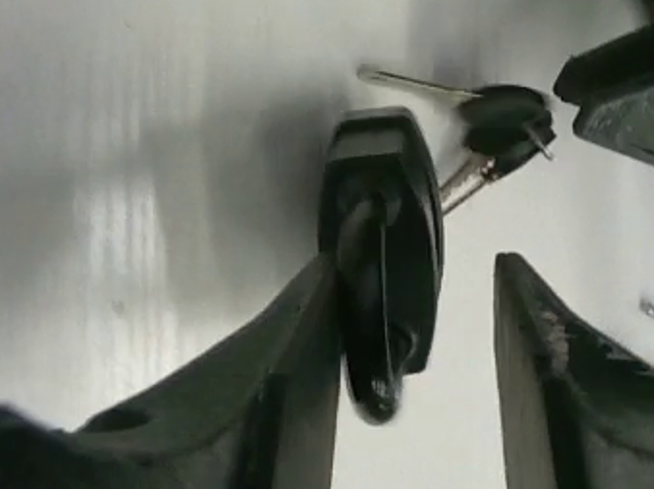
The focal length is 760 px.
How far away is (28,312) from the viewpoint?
0.495ft

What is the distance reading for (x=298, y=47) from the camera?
19.2 cm

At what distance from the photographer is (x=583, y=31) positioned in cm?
32.2

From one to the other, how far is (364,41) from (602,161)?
192 mm

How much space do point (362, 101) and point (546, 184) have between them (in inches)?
5.11

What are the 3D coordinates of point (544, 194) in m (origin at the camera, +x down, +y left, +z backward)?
(-0.021, -0.092, -0.312)

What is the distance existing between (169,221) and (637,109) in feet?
0.416

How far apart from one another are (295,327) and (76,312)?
0.225 ft

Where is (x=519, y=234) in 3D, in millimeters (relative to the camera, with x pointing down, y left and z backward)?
(-4, -78, -299)

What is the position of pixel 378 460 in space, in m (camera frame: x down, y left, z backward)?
(0.068, -0.017, -0.244)

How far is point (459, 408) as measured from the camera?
28.0 centimetres

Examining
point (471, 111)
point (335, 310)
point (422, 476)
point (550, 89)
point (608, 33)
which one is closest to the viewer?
point (335, 310)

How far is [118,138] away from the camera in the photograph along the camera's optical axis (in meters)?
0.159

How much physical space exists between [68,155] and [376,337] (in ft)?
0.225

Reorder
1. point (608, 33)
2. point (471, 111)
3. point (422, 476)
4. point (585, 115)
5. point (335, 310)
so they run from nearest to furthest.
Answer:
point (335, 310) → point (585, 115) → point (471, 111) → point (422, 476) → point (608, 33)

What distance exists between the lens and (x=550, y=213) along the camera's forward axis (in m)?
0.317

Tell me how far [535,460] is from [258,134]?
115mm

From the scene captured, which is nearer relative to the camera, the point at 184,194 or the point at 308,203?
the point at 184,194

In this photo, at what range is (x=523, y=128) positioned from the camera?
24.1 cm

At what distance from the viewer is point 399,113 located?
19.2 centimetres

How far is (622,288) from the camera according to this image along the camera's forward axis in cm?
39.8

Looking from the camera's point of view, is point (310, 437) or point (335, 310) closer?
point (310, 437)

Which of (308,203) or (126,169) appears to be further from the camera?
(308,203)
